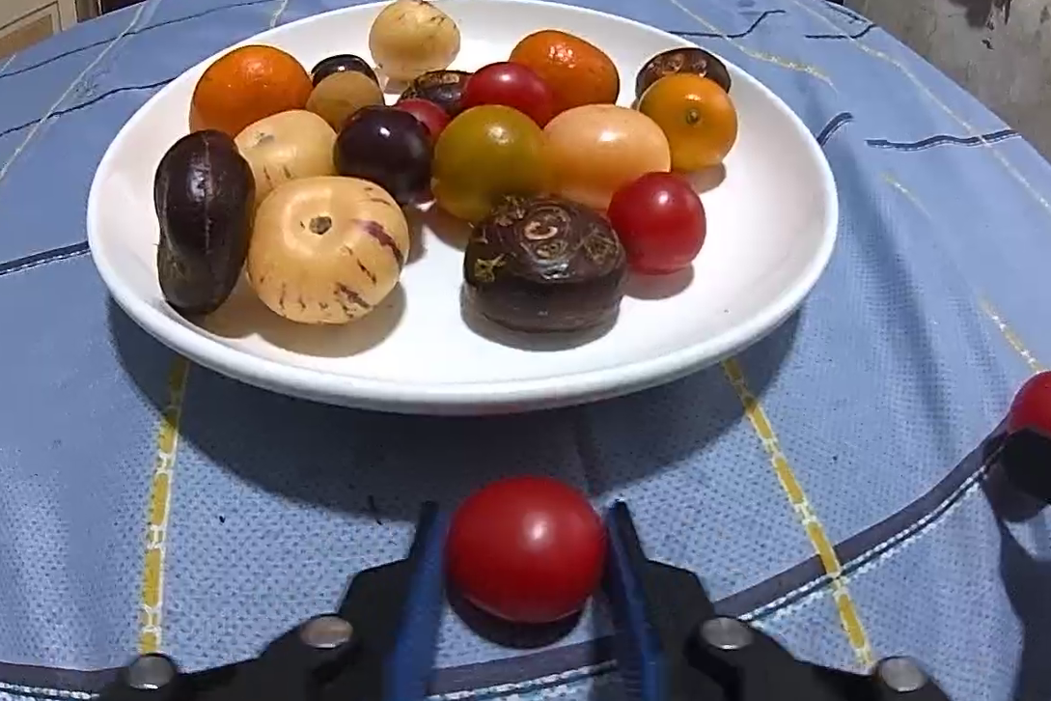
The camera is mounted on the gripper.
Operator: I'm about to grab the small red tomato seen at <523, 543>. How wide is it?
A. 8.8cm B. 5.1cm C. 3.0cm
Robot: C
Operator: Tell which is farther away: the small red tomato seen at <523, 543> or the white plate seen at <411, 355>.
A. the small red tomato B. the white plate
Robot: B
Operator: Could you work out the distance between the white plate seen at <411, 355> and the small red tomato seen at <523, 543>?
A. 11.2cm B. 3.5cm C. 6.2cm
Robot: C
